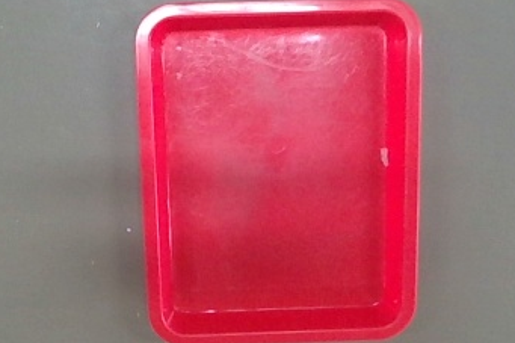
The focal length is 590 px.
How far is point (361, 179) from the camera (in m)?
0.59
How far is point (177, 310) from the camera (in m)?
0.60
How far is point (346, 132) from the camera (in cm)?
58.2
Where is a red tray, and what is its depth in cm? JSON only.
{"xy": [281, 105], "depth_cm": 57.8}
